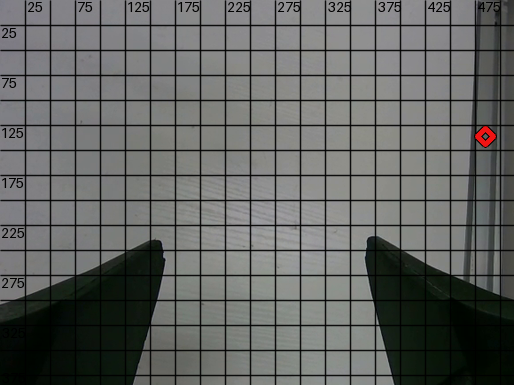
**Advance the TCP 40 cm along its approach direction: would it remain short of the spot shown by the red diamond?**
nope

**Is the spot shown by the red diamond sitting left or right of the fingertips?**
right

